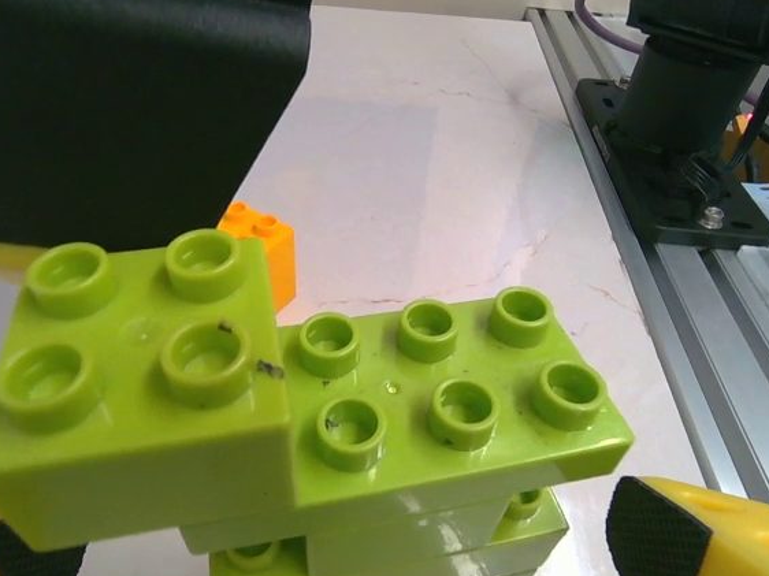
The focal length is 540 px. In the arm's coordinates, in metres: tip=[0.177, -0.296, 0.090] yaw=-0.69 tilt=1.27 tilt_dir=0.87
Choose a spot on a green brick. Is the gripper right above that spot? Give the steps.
Green brick: pixel (136, 412)
Going straight down, the gripper lands at: (347, 505)
Gap right in the picture ~ -0.022 m
Gap up in the picture ~ -0.013 m (as if seen from straight overhead; perspective puts the point's pixel above the landing spot)
Picture right, in the arm's axes = (cos(yaw), sin(yaw)) = (cos(-0.69), sin(-0.69)) = (0.771, -0.637)
Picture up, in the arm's axes = (-sin(yaw), cos(yaw)) = (0.637, 0.771)
Move = gap right * picture right + gap up * picture up = -0.022 * (0.771, -0.637) + (-0.013) * (0.637, 0.771) = (-0.025, 0.004) m
Target = tip + move = (0.177, -0.296) + (-0.025, 0.004) = (0.152, -0.292) m
Length of the move = sqrt((-0.025)**2 + 0.004**2) = 0.025 m
Lined up (within 0.02 m)? 0.025 >= 0.02, so no
